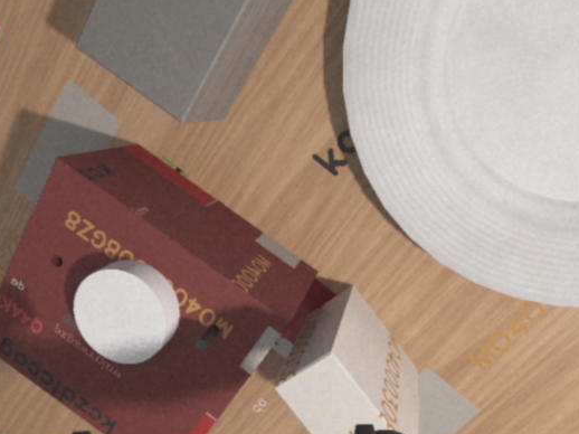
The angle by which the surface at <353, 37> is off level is 6°.
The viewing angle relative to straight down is 18°.
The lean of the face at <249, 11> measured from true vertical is 1°.
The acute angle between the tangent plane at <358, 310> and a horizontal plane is 90°.
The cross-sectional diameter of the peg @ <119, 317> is 4 cm.
